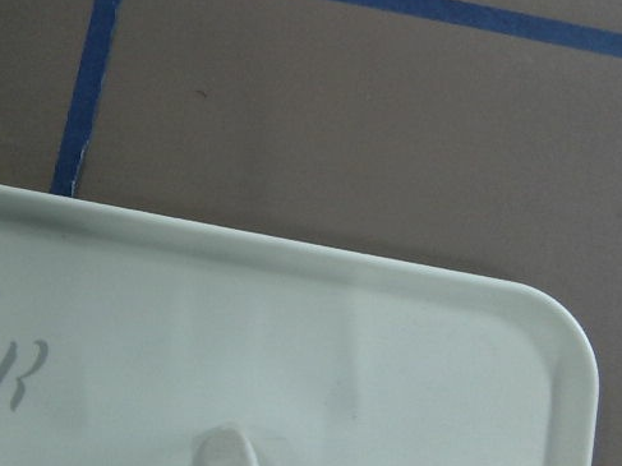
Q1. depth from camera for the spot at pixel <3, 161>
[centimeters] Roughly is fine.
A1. Approximately 20 centimeters.

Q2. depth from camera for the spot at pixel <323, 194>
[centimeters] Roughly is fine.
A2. Approximately 22 centimeters.

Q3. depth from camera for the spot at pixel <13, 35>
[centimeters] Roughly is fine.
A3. Approximately 21 centimeters.

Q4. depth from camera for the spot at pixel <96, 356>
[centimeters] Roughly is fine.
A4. Approximately 20 centimeters.

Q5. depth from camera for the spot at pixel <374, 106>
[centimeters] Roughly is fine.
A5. Approximately 22 centimeters.

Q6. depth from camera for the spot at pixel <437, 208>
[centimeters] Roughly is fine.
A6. Approximately 22 centimeters.

